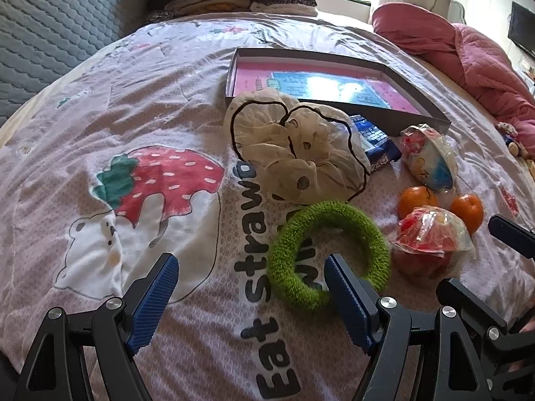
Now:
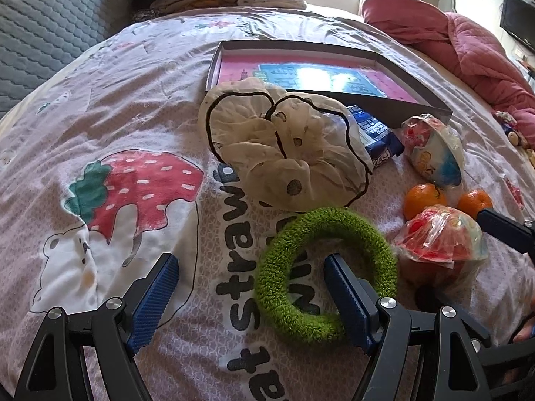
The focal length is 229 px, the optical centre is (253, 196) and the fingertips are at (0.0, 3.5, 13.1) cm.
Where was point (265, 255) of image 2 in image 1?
[277, 238]
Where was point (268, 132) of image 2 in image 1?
[282, 136]
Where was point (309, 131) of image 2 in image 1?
[317, 136]
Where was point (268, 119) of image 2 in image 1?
[283, 125]
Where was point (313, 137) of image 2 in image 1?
[320, 142]
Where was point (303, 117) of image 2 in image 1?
[312, 125]
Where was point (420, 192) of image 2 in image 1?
[412, 193]
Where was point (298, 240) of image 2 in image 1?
[304, 225]
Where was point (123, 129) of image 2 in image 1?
[146, 127]
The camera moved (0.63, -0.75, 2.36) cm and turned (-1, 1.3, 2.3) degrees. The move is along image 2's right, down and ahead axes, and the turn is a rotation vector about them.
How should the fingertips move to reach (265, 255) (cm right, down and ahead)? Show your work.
Match in image 1: (277, 238)
Lens distortion: small
With the camera's turn undone = (277, 238) rotated by (1, -1.3, -2.3) degrees = (273, 233)
Parallax in y = 233 − 255 = -22 px
Pixels from centre = 233 − 196 = 37 px
Depth = (focal length × move down − pixels from centre × move ahead) / parallax = (229 × (-0.75) − 37 × 2.36) / (-22) = (-171.75 − 87.32) / (-22) = -259.07 / (-22) = 11.8 cm
Right of the camera = (x − centre x) × depth / focal length = (265 − 253) × 11.8 / 229 = 0.6 cm
Down from the camera = (y − centre y) × depth / focal length = (255 − 196) × 11.8 / 229 = 3.0 cm
Offset = (right, down, depth) − fingertips = (0.6, 3.0, 11.8) − (0.0, 3.5, 13.1) = (0.6, -0.5, -1.3) cm
Would closing now pinch that exact spot? yes
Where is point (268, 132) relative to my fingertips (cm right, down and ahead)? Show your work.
Match in image 1: (282, 136)
Lens distortion: small
With the camera's turn undone = (282, 136) rotated by (1, -1.3, -2.3) degrees = (274, 131)
Parallax in x = 274 − 268 = 6 px, too small to triangulate
Depth by eye ≈ 14.0 cm
Right of the camera = (x − centre x) × depth / focal length = (268 − 253) × 14.0 / 229 = 0.9 cm
Down from the camera = (y − centre y) × depth / focal length = (132 − 196) × 14.0 / 229 = -3.9 cm
Offset = (right, down, depth) − fingertips = (0.9, -3.9, 14.0) − (0.0, 3.5, 13.1) = (0.9, -7.4, 0.9) cm
Would closing now pinch that exact spot? no
